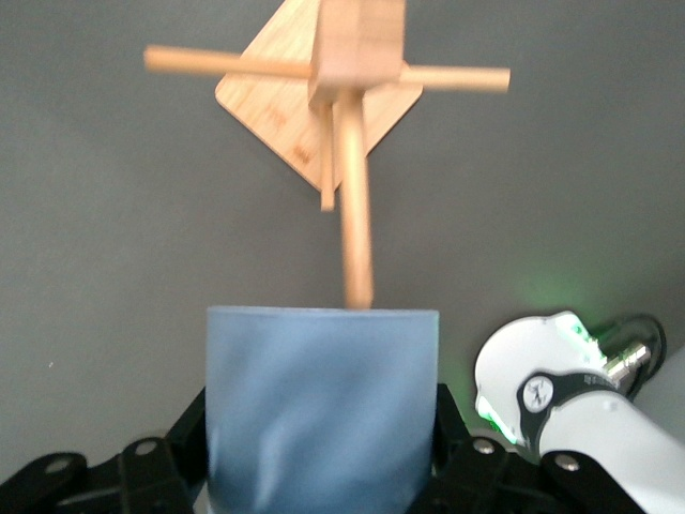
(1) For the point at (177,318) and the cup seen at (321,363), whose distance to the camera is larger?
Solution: the point at (177,318)
